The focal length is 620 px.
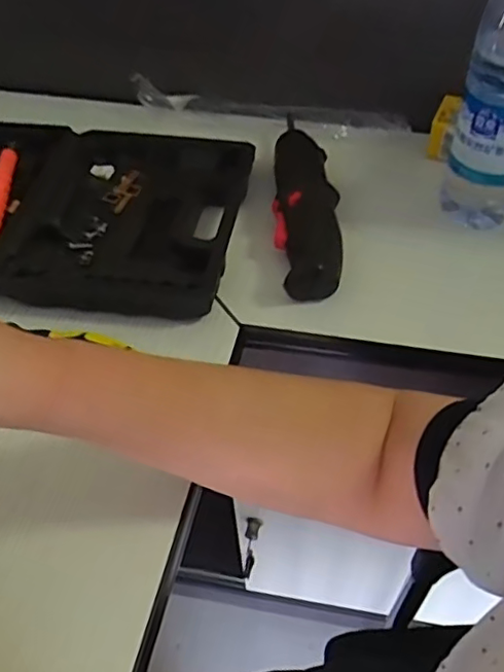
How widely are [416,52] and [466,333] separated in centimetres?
29.6

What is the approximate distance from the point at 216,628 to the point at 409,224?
78.9cm

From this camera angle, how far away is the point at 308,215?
0.48 metres

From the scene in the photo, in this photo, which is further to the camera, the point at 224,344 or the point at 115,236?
the point at 115,236

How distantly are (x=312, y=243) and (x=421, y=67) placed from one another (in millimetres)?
282

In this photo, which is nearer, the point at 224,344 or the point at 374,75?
the point at 224,344

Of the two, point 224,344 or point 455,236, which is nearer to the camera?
point 224,344

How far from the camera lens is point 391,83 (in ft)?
2.14

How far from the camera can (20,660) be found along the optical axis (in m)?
0.32

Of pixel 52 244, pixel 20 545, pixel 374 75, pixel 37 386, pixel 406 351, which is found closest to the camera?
pixel 37 386

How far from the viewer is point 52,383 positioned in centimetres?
26.7

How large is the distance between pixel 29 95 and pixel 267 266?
1.269 feet

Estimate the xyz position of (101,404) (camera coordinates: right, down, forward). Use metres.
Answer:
(-0.068, 0.031, 0.283)

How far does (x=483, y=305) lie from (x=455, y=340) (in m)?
0.04

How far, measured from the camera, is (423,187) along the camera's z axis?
22.74 inches

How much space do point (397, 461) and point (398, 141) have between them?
0.39 metres

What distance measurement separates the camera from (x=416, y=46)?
606 millimetres

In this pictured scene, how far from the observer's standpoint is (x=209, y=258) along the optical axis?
0.48 m

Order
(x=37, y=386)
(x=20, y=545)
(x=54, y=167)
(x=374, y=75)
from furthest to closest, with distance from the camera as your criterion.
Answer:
(x=374, y=75) > (x=54, y=167) > (x=20, y=545) > (x=37, y=386)

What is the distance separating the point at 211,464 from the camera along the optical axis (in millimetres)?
321

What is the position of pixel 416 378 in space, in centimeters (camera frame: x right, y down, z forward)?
(12.7, 3.3, 47.1)

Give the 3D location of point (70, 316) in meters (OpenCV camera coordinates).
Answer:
(-0.135, -0.014, 0.472)

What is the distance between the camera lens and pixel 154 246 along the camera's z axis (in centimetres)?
49.9
